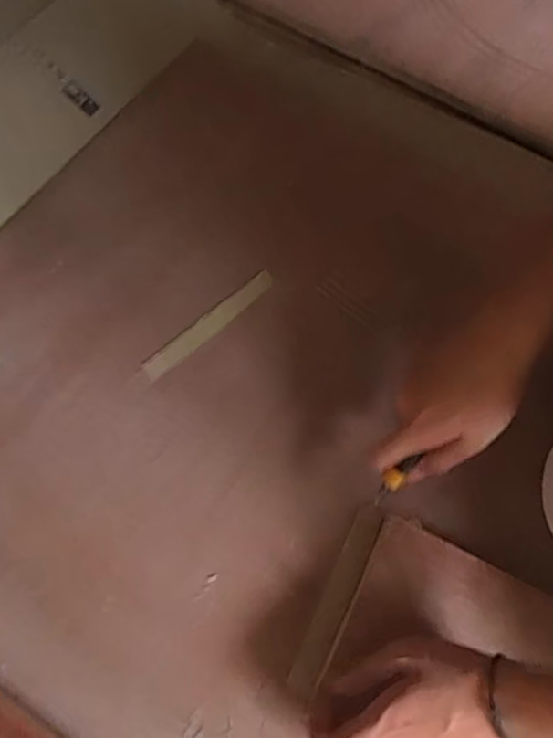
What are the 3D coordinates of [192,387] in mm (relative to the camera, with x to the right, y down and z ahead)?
(-77, 17, 503)

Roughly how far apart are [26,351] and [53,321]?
3.7 centimetres

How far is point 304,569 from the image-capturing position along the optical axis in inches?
17.82

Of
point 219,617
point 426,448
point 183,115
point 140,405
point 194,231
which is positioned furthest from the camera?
point 183,115

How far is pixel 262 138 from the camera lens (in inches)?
25.37

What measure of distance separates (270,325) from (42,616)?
0.308m

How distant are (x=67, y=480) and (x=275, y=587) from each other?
0.641ft

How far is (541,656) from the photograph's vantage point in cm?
40.5

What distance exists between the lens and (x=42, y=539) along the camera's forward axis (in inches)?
17.83

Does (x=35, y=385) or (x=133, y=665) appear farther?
(x=35, y=385)

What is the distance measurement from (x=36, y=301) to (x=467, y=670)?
0.470 metres

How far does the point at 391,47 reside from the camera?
693 millimetres

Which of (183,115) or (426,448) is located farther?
(183,115)

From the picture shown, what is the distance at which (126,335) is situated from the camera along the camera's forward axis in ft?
1.704

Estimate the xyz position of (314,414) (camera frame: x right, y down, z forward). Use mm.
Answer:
(34, 40, 494)

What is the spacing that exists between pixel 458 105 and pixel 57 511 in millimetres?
623

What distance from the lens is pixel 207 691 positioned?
422 millimetres

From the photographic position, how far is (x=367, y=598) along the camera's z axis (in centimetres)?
44.0

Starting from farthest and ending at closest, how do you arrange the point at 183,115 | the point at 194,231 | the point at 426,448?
the point at 183,115 → the point at 194,231 → the point at 426,448

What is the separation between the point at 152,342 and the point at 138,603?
0.226 metres

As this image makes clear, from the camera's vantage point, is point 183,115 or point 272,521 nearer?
point 272,521

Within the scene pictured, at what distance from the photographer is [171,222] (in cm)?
56.2

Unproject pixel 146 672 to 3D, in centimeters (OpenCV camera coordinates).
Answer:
(-10.0, 23.3, 42.3)
